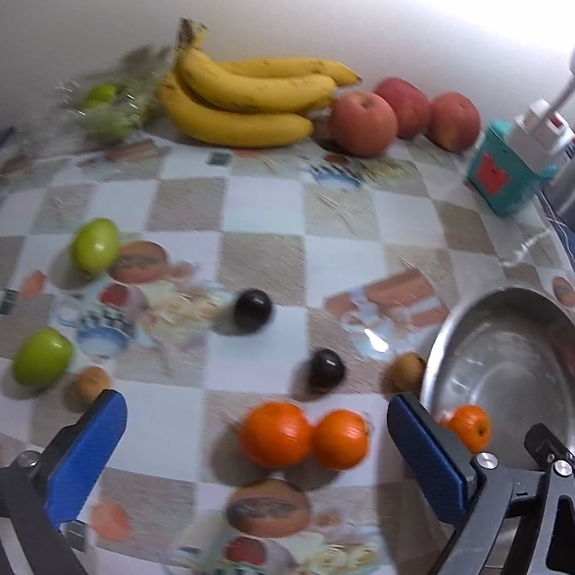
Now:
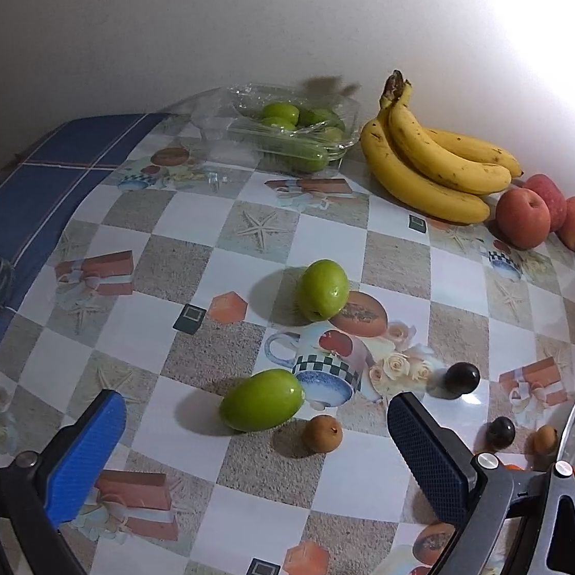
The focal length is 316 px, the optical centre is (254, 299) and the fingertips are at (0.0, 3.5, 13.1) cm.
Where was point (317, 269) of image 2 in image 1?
[87, 229]
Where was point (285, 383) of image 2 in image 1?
[48, 339]
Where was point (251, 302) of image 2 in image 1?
[50, 275]
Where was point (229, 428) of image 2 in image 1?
[30, 391]
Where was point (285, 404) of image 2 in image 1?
[51, 359]
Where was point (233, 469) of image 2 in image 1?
[37, 428]
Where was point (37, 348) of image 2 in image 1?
out of view
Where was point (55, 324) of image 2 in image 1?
out of view
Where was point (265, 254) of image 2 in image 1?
[64, 229]
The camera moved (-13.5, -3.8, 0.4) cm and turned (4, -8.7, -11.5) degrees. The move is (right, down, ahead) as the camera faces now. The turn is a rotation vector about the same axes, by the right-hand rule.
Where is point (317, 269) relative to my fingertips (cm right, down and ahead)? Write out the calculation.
Same point in image 1: (87, 229)
Lens distortion: too large to triangulate
Depth ≈ 23.1 cm
Right of the camera = (x − centre x) × depth ÷ focal length = (317 − 254) × 23.1 ÷ 316 = 4.6 cm
Down from the camera = (y − centre y) × depth ÷ focal length = (269 − 299) × 23.1 ÷ 316 = -2.2 cm
From the fingertips = (right, down, depth) − fingertips = (4.6, -2.2, 23.1) − (0.0, 3.5, 13.1) = (4.6, -5.7, 10.0) cm
Would closing now pinch that exact spot? no
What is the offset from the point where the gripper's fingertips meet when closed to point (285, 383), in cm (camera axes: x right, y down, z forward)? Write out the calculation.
Same point in image 1: (48, 339)
Lens distortion: too large to triangulate
Depth ≈ 19.2 cm
Right of the camera ≈ 2.0 cm
Down from the camera ≈ 5.2 cm
From the fingertips = (right, down, depth) − fingertips = (2.0, 5.2, 19.2) − (0.0, 3.5, 13.1) = (2.0, 1.7, 6.1) cm
Would closing now pinch that exact spot? no
